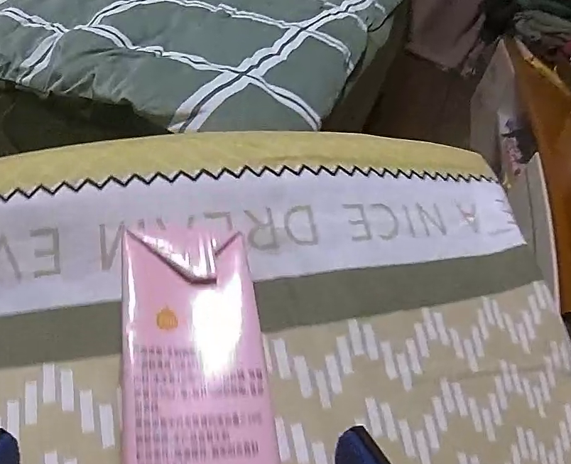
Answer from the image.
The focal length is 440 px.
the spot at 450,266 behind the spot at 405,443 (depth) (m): 0.060
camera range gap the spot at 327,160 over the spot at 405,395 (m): 0.047
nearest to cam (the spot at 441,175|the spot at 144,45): spot at 441,175
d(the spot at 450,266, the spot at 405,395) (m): 0.078
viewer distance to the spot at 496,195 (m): 0.260
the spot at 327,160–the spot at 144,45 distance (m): 0.545
